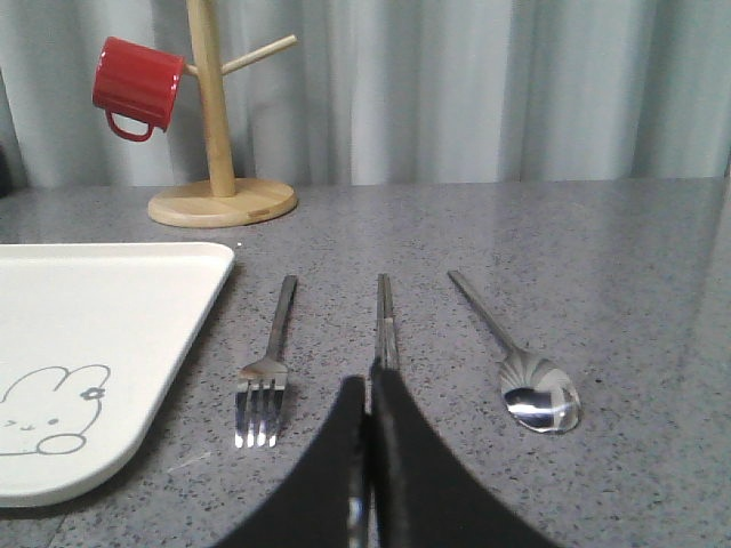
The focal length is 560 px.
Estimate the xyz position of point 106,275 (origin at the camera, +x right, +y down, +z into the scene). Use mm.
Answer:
(-190, 11, 422)

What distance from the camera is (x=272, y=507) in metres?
0.070

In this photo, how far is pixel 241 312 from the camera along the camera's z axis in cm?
37.0

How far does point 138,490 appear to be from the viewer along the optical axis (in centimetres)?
22.8

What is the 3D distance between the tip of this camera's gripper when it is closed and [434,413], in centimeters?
16.2

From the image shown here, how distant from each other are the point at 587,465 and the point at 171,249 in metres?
0.337

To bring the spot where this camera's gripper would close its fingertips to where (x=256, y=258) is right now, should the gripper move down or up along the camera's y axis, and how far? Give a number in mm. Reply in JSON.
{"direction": "up", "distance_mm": 34}

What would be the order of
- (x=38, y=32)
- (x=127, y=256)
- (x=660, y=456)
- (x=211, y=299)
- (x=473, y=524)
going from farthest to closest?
(x=38, y=32)
(x=127, y=256)
(x=211, y=299)
(x=660, y=456)
(x=473, y=524)

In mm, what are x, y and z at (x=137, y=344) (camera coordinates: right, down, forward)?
(-131, 49, 331)

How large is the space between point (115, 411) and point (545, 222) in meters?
0.405

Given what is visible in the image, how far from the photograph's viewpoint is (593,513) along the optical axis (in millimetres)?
215

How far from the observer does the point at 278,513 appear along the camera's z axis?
6.8 centimetres

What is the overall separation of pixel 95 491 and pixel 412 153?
522mm

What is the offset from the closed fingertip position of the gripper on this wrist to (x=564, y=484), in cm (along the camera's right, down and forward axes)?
(7.8, 5.8, 11.1)

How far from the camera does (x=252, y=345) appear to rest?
0.332 metres

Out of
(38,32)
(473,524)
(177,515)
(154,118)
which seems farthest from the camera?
(38,32)

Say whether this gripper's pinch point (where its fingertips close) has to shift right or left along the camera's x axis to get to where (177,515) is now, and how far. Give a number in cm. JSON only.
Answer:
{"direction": "left", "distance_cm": 7.3}

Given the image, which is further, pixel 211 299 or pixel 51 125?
pixel 51 125

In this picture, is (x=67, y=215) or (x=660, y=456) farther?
(x=67, y=215)

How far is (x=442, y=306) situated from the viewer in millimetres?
373

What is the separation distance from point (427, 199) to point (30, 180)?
46.9 centimetres

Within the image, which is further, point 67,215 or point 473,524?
point 67,215

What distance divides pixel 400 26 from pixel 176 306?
1.308 feet

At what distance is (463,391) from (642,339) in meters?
0.123

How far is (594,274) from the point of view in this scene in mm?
419

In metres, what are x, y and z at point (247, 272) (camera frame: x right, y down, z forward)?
(-0.088, 0.009, 0.432)

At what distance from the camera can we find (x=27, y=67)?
2.062 feet
